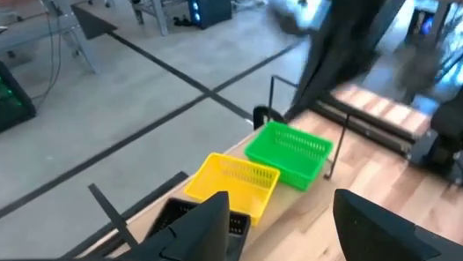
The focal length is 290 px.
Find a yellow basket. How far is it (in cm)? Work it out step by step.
Pixel: (229, 174)
Edge pixels: (200, 167), (268, 199)
Size in the image = √((268 − 200)² + (199 − 167)²) = 75 px
Real size ≈ 15.0 cm
Depth = focal length × real size ÷ size in the image = 290 × 15.0 ÷ 75 = 58.0 cm
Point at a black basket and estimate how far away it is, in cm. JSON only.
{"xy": [176, 208], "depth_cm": 51.3}
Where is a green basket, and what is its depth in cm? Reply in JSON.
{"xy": [283, 147], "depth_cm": 65.2}
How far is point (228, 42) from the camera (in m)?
3.207
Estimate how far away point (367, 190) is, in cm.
63.2
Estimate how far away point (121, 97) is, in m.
2.539
